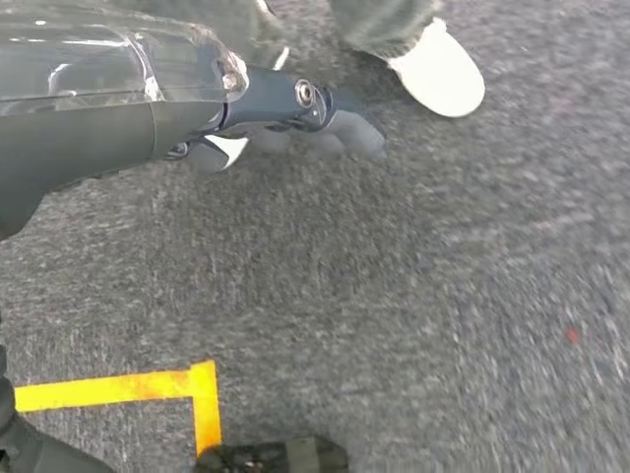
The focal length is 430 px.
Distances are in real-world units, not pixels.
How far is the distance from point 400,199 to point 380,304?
0.463ft

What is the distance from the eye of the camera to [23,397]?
1.923ft

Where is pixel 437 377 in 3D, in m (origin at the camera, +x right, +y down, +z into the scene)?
(0.147, 0.171, 0.520)

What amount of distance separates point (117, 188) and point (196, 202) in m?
0.136

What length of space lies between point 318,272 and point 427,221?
6.20 inches

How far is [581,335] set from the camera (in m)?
0.511

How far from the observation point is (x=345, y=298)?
1.829 ft

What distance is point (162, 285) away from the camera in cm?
59.8

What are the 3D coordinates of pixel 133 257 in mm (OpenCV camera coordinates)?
(-271, 32, 613)

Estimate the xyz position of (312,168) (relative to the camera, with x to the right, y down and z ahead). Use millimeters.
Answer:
(-5, -95, 603)

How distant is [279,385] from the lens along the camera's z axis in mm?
542

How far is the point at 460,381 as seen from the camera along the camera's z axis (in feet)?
1.692

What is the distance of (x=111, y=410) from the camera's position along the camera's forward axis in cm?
56.3

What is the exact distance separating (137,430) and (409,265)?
16.75 inches

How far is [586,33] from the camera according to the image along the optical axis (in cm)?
59.8

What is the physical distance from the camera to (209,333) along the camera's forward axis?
0.572 m

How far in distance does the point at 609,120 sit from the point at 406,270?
324 millimetres

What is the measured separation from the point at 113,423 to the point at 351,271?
0.387m
